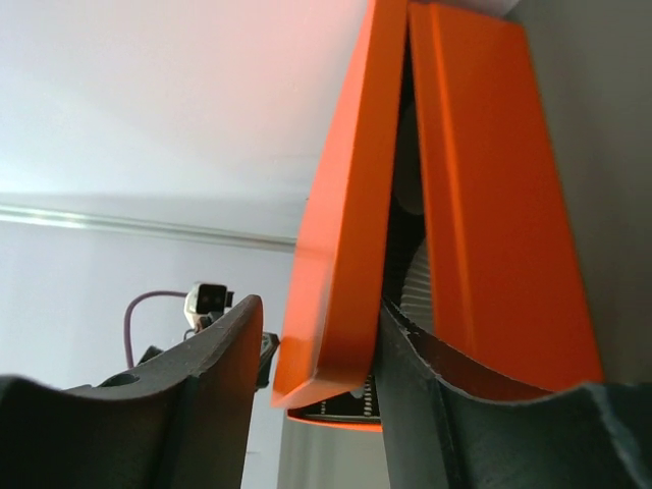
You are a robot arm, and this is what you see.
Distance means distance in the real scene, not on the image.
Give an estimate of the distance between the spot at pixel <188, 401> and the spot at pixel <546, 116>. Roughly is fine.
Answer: 0.18 metres.
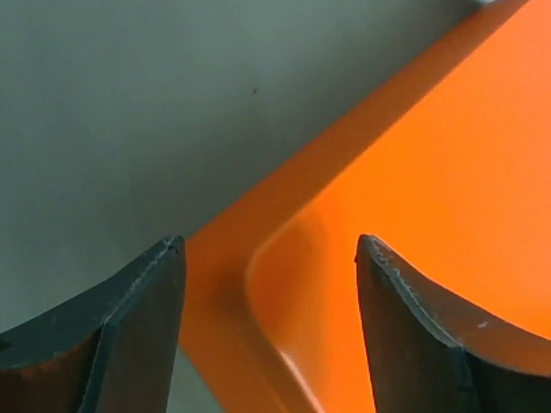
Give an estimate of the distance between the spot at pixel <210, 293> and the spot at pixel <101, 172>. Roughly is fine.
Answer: 0.07 metres.
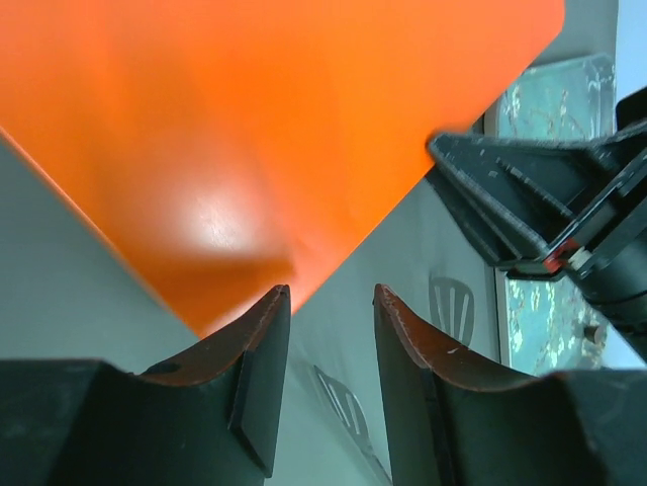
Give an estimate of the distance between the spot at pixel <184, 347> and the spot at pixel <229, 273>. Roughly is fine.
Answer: 0.09 metres.
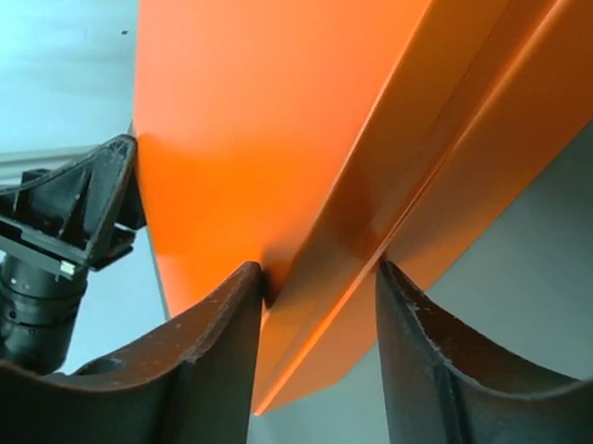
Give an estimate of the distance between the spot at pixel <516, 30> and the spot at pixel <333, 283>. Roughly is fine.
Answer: 0.08 metres.
